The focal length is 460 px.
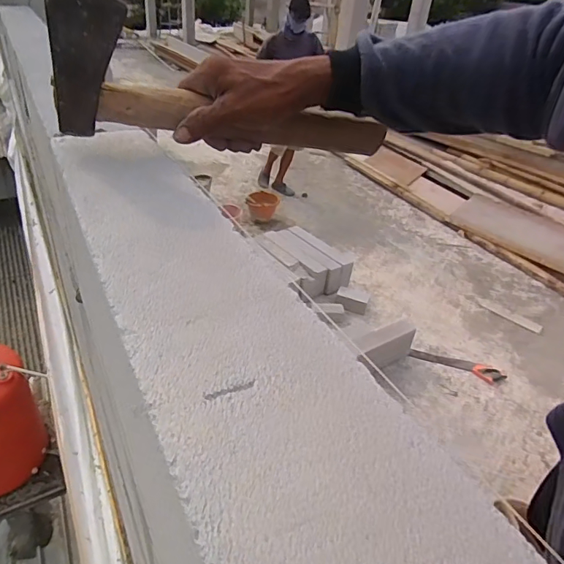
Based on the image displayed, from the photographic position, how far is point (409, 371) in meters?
2.703

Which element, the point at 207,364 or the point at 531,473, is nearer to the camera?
the point at 207,364

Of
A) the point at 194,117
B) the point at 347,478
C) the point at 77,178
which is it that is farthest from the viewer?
the point at 194,117

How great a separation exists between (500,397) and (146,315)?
279.5cm

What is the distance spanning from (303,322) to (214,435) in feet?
0.269

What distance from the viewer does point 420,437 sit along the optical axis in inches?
7.25

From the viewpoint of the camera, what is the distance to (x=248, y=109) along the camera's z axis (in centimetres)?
39.2

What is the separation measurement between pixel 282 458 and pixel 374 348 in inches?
101.54

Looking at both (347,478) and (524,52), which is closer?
(347,478)

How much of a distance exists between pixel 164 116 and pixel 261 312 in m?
0.255

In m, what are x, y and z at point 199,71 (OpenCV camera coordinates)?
(-0.075, -0.187, 0.399)

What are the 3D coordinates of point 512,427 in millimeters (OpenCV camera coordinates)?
(1173, 756, 2500)

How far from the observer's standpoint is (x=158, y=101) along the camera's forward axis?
15.58 inches

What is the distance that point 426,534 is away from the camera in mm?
152

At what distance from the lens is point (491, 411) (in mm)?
2558

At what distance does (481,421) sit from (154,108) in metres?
2.542

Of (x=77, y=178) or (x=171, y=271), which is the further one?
(x=77, y=178)

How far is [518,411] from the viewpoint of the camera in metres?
2.577

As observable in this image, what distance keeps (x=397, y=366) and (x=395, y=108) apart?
2428 millimetres

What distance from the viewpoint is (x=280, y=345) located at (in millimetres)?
219

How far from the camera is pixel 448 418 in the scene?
96.94 inches

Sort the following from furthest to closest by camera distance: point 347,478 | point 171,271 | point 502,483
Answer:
1. point 502,483
2. point 171,271
3. point 347,478

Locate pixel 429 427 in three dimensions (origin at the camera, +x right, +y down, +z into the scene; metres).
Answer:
(0.715, 0.723, 2.358)
